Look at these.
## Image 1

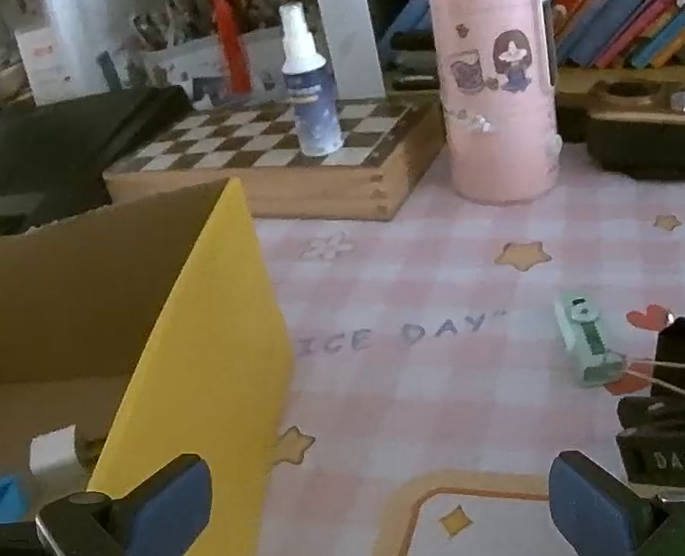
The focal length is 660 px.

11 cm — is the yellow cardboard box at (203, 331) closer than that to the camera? No
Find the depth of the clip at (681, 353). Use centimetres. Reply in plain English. The clip at (681, 353) sits about 27.3 cm away.
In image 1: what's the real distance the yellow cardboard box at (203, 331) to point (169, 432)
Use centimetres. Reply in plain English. Approximately 5.3 cm.
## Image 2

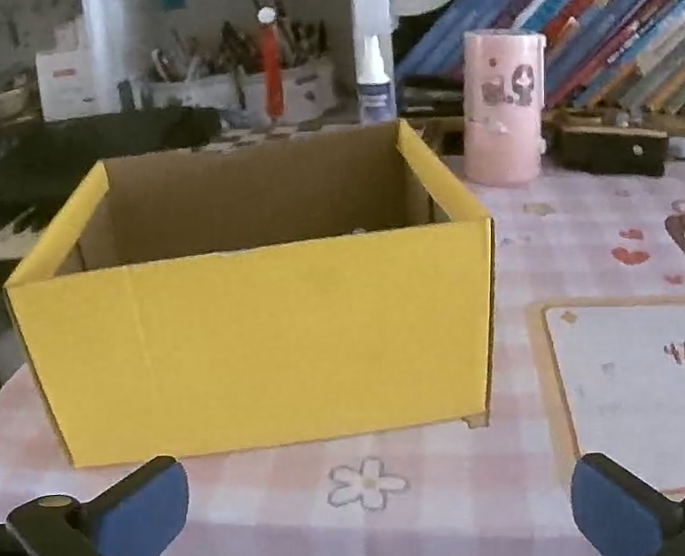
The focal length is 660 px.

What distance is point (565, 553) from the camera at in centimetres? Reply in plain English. The camera is 27.7 cm from point (565, 553).
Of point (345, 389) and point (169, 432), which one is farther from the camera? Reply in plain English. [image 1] The farther one is point (345, 389).
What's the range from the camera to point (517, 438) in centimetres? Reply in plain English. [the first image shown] It's 29.8 cm away.
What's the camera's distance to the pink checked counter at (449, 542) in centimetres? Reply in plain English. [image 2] About 28.5 cm.
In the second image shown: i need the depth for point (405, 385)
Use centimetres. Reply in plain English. Roughly 34.0 cm.
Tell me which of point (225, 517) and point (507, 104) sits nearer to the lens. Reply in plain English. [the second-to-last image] Point (225, 517), it seems.
